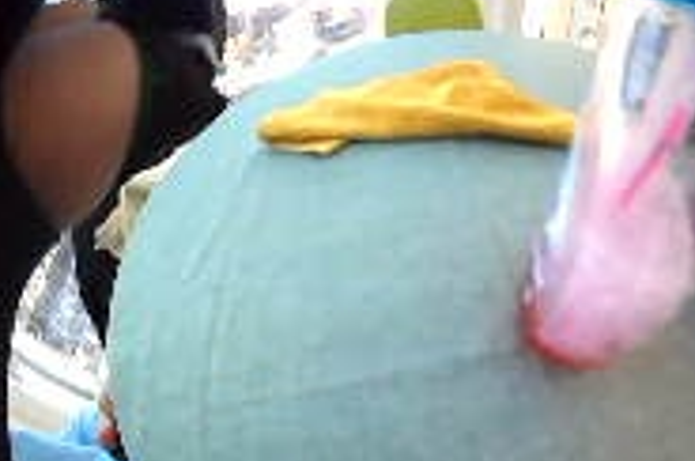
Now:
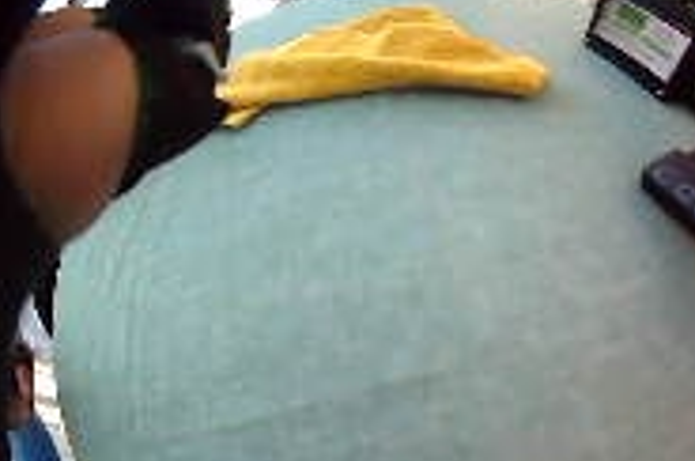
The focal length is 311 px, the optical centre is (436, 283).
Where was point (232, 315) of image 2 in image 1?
[321, 298]
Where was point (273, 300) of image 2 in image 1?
[362, 282]
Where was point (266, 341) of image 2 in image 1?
[357, 316]
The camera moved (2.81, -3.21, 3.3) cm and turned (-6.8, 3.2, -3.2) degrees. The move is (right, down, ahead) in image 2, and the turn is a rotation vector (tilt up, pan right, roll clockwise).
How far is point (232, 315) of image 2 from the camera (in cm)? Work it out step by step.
Match in image 1: (321, 298)
Lens distortion: too large to triangulate
Depth ≈ 13.6 cm
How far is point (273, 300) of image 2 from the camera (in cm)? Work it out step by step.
Match in image 1: (362, 282)
Lens distortion: too large to triangulate
Depth ≈ 14.0 cm
